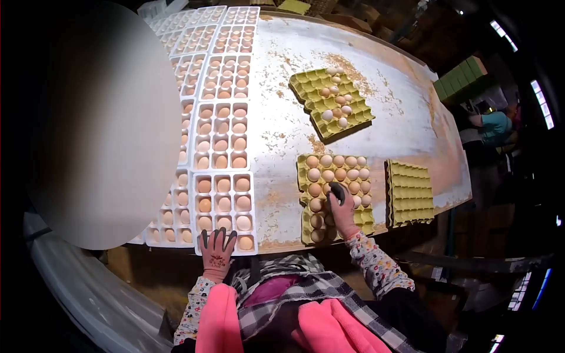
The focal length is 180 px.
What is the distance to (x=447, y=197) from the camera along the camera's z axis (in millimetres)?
869

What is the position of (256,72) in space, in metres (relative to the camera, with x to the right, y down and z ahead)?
(-0.144, -0.426, 0.662)

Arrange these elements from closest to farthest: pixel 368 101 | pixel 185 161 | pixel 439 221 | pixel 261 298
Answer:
pixel 261 298
pixel 185 161
pixel 368 101
pixel 439 221

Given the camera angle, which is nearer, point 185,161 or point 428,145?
point 185,161

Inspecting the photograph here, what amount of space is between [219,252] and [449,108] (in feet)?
6.577

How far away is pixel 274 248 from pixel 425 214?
2.279ft

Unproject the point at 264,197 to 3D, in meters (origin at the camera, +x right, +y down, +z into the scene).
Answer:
(-0.083, 0.076, 0.577)

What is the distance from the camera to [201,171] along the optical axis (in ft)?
1.578

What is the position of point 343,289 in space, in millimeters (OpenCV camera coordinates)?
(77, 165, 213)

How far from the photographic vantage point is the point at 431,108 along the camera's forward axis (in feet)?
3.133

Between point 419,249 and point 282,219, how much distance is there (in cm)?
188.7

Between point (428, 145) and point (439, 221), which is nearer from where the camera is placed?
point (428, 145)

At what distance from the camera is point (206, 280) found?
0.368 m

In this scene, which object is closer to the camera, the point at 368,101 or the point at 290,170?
the point at 290,170

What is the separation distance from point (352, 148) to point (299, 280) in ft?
1.806

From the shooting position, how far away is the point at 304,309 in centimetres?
16.6

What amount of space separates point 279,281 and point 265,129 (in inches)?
19.75

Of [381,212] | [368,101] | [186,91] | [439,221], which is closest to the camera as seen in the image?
[186,91]

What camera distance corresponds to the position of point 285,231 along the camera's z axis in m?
0.574

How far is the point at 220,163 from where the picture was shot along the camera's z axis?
1.694 feet

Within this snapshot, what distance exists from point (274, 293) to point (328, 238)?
36.4 cm

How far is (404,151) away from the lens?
0.755 m

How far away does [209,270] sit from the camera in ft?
1.304
